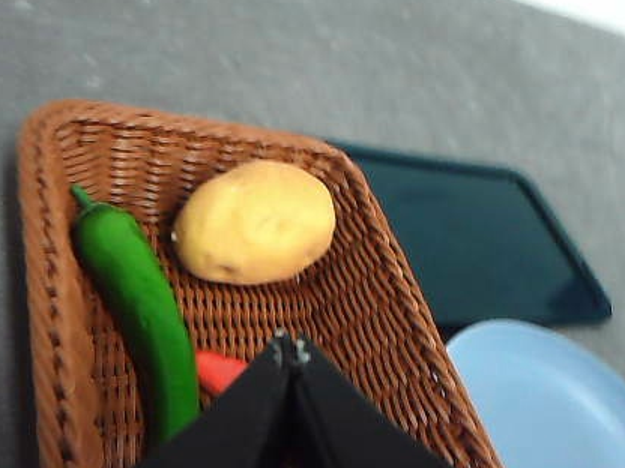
Which appears later when sweeping across the photo from left to right, the long green chilli pepper seen at x=137, y=303 or the rounded yellow-brown potato?
Answer: the rounded yellow-brown potato
A speaker who always confuses left and right asks for 'the right one' of the long green chilli pepper seen at x=137, y=303 and the rounded yellow-brown potato in this picture. Which do they actually want, the rounded yellow-brown potato or the long green chilli pepper seen at x=137, y=303?
Answer: the long green chilli pepper
